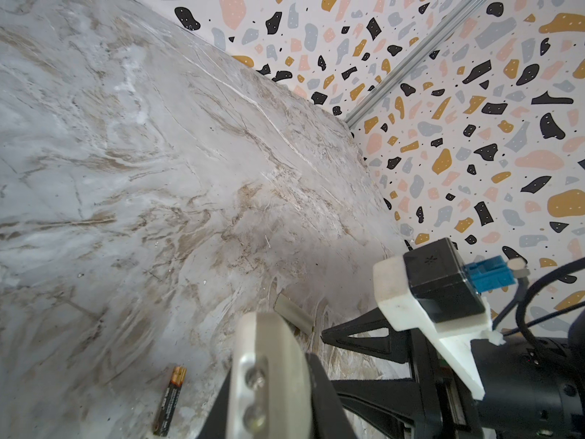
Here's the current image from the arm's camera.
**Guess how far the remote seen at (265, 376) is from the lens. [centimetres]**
It's 5.9cm away.

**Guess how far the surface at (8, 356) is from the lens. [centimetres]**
It's 13.6cm away.

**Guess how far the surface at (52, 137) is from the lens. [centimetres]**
It's 21.2cm away.

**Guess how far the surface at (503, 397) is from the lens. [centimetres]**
It's 16.0cm away.

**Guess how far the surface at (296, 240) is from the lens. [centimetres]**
It's 38.0cm away.

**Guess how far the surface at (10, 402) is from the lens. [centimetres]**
It's 12.8cm away.

